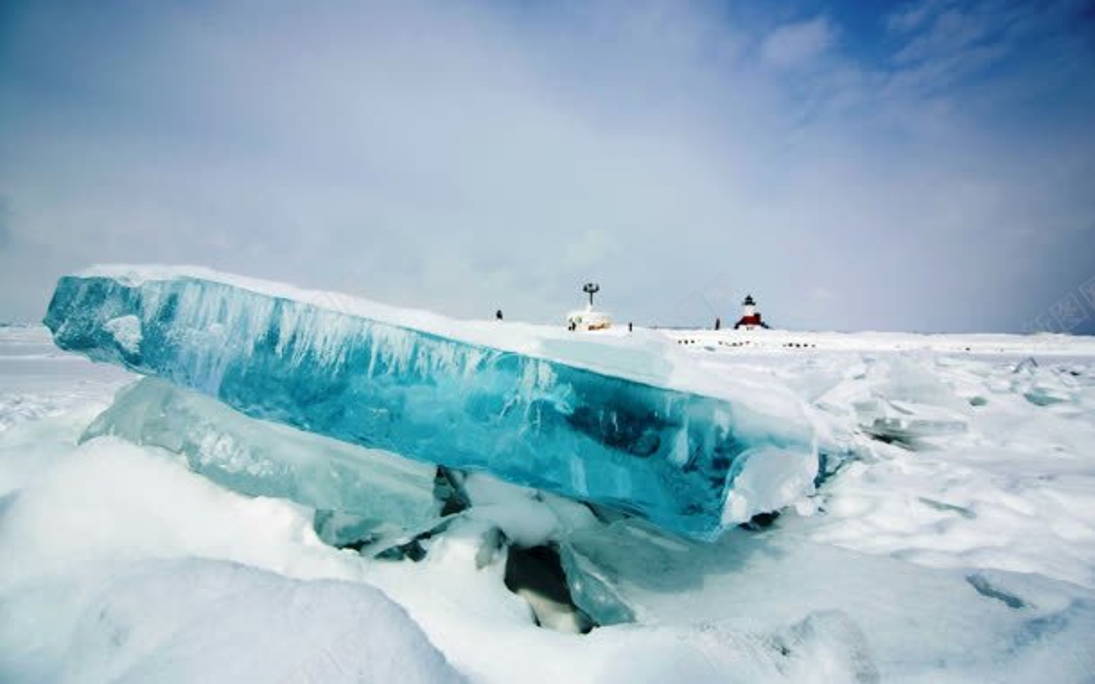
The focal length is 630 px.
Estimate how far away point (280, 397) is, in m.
1.532
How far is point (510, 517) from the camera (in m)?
1.587
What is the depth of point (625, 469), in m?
1.399
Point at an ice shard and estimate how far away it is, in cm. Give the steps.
Pixel: (438, 395)
Opposite edges: (51, 304), (810, 487)
Size in the image = sqrt((810 - 51)**2 + (487 - 304)**2) = 781 px
Physical size ~ 180.0 cm
Depth = focal length * physical size / size in the image = 630 * 180.0 / 781 = 145.2 cm
